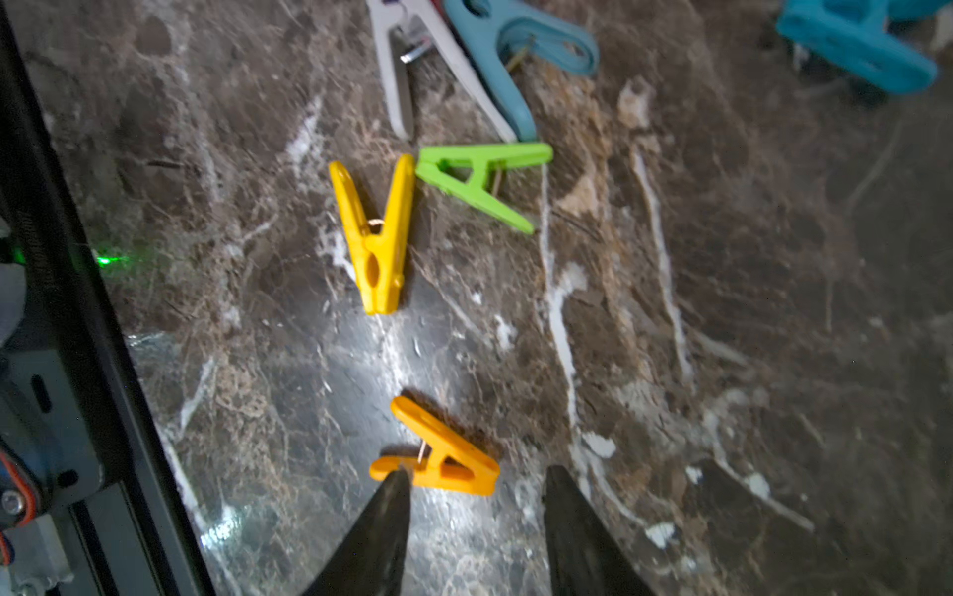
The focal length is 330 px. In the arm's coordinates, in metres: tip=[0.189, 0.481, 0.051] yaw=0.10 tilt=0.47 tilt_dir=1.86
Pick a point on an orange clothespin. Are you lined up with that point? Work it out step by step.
Orange clothespin: pixel (439, 460)
Going straight down, the gripper lands at: (485, 431)
Error right in the picture ~ -0.017 m
Error up in the picture ~ -0.007 m
Picture right, in the arm's axes = (cos(yaw), sin(yaw)) = (cos(0.10), sin(0.10)) = (0.995, 0.100)
Picture up, in the arm's axes = (-sin(yaw), cos(yaw)) = (-0.100, 0.995)
Move = error right * picture right + error up * picture up = -0.017 * (0.995, 0.100) + (-0.007) * (-0.100, 0.995) = (-0.016, -0.009) m
New position = tip + move = (0.189, 0.481) + (-0.016, -0.009) = (0.173, 0.472) m
Distance to move = sqrt((-0.016)**2 + (-0.009)**2) = 0.018 m
Lined up (within 0.02 m)? 0.018 < 0.02, so yes
